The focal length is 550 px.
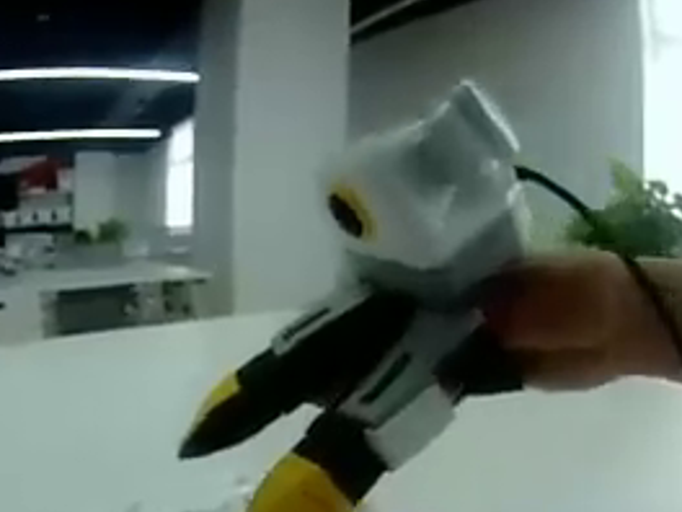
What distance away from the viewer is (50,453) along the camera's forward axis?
433 mm

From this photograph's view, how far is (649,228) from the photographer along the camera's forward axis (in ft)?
3.29

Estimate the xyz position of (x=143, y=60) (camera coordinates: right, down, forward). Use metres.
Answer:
(-1.711, -1.776, 4.409)

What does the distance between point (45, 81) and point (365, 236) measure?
208.22 inches

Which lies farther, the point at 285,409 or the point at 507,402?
the point at 507,402

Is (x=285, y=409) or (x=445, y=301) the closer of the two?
(x=445, y=301)

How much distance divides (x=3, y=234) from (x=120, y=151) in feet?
4.66

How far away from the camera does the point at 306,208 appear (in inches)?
123.87

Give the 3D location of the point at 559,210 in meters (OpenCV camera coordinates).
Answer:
(1.160, -0.276, 2.787)

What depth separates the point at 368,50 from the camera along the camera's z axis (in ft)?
13.59

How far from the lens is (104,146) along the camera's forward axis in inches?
200.71

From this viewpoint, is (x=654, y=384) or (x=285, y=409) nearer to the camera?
(x=285, y=409)

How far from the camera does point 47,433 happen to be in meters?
0.49

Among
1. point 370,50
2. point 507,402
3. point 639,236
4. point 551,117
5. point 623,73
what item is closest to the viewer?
point 507,402

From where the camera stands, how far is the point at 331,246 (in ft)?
10.67

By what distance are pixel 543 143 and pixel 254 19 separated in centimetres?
175.2

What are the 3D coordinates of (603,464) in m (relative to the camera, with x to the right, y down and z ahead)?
(0.236, 0.178, 0.424)

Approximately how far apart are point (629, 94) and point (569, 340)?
2732 mm

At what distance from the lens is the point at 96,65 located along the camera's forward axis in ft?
14.04

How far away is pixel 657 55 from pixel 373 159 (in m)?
2.83

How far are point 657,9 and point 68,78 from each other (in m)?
4.66

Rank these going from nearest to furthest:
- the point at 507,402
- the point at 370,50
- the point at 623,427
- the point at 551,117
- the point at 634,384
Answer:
1. the point at 623,427
2. the point at 507,402
3. the point at 634,384
4. the point at 551,117
5. the point at 370,50

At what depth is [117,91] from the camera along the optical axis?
16.697 ft
